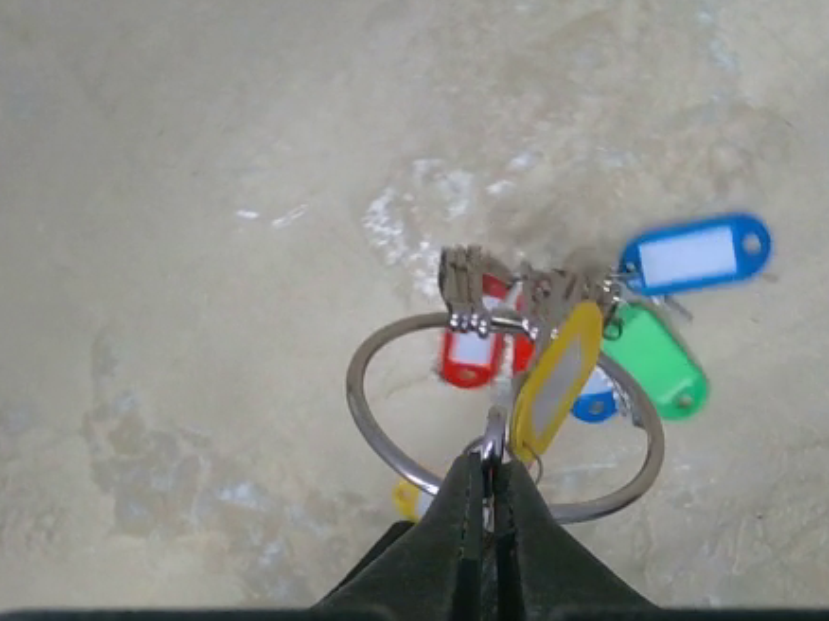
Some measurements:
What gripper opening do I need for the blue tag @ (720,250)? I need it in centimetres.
Approximately 2.1 centimetres.
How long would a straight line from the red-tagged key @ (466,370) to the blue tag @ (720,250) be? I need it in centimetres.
Approximately 10.4 centimetres.
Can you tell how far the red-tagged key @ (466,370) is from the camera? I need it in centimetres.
Approximately 29.0 centimetres.
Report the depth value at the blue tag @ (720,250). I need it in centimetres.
Approximately 24.3 centimetres.
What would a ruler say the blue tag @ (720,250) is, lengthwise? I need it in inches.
Approximately 1.9 inches.
